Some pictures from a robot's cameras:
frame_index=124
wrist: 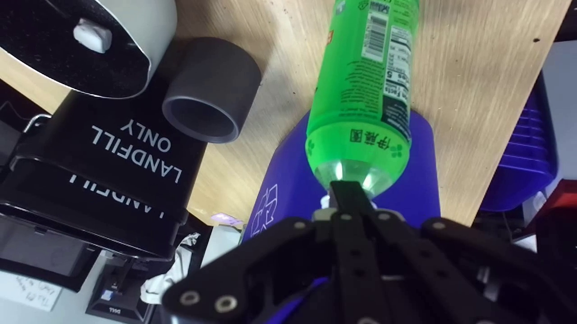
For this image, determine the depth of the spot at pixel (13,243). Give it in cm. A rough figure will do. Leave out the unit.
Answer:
127
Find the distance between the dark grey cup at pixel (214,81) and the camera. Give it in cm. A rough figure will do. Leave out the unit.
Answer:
33
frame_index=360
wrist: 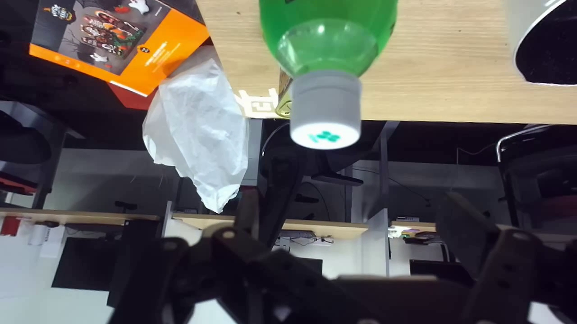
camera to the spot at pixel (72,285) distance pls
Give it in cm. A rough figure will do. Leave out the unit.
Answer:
244
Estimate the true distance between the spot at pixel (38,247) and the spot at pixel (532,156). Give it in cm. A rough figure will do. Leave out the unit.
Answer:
321
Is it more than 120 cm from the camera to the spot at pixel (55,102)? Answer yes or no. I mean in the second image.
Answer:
Yes.
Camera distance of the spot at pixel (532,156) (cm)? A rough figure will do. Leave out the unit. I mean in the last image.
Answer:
150
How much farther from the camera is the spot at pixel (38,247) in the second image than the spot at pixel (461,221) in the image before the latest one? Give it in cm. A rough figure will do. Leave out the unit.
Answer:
191
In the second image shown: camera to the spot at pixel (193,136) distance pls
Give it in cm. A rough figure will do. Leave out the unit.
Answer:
74
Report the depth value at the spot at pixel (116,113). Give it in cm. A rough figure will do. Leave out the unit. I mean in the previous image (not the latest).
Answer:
37
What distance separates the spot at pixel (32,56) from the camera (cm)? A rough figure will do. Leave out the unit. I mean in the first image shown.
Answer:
33
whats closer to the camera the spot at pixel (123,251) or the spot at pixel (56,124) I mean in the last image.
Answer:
spot at pixel (123,251)
